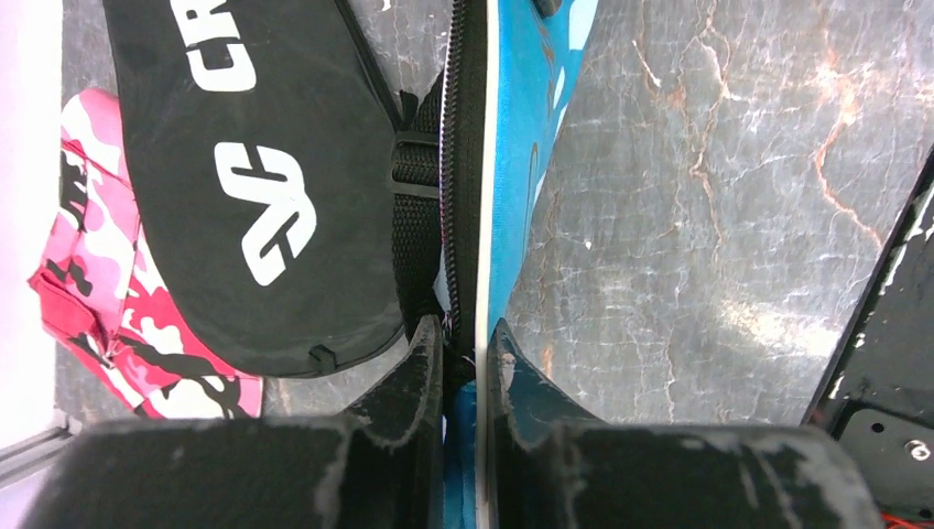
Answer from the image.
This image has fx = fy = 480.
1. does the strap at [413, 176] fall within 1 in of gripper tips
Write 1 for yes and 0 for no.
0
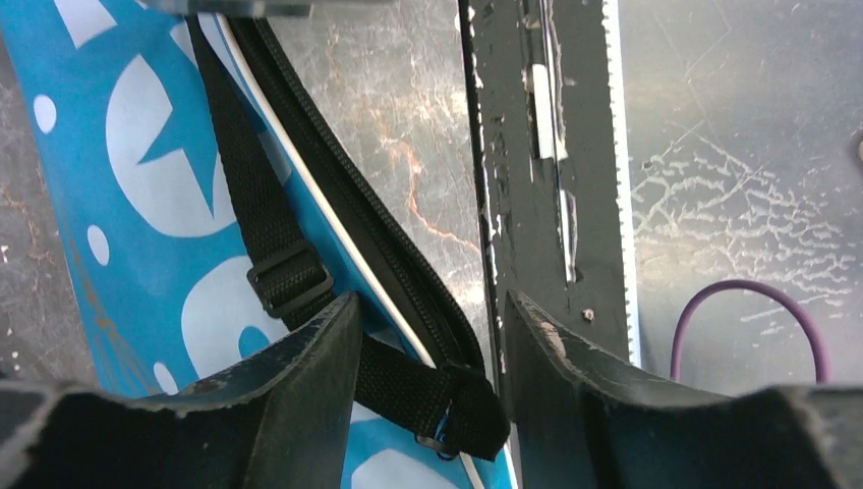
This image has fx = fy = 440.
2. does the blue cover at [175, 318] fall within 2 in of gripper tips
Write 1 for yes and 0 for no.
0
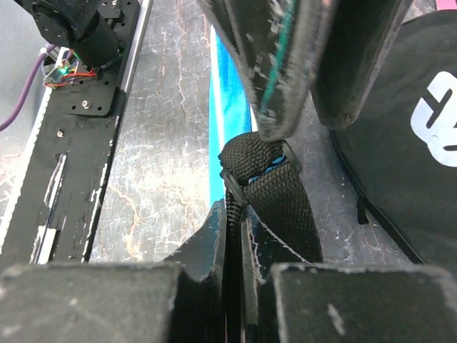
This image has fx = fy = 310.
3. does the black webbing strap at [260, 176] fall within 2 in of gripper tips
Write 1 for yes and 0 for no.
1
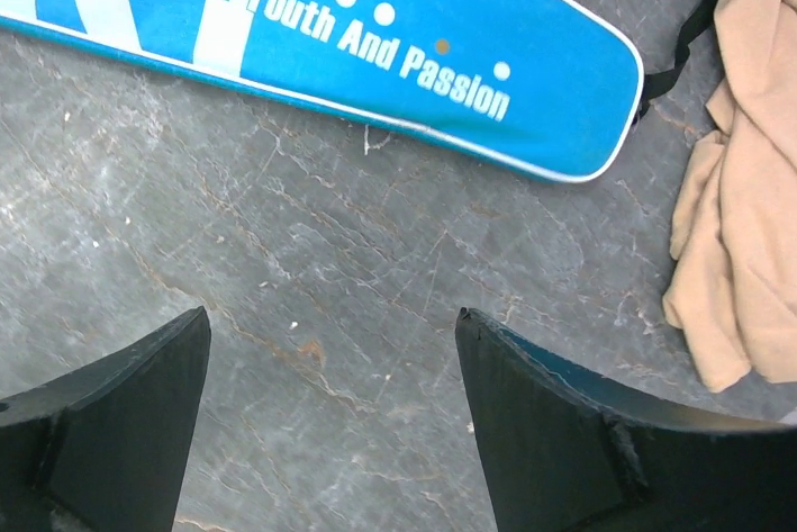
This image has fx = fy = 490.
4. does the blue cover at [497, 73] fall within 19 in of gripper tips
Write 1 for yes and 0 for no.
1
